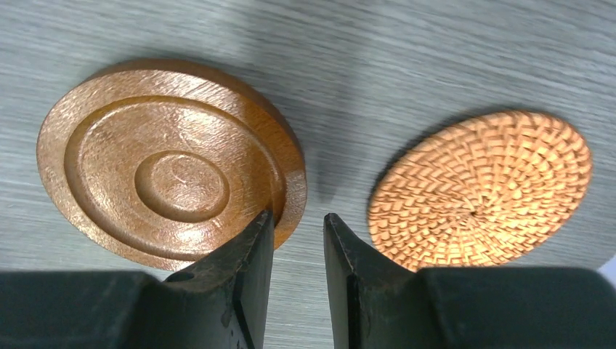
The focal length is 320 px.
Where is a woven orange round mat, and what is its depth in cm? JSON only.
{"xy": [479, 189], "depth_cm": 14.9}
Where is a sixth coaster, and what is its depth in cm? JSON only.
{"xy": [171, 171], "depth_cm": 13.3}
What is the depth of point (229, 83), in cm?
11.3
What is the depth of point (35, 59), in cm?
11.1
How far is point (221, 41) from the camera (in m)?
0.110
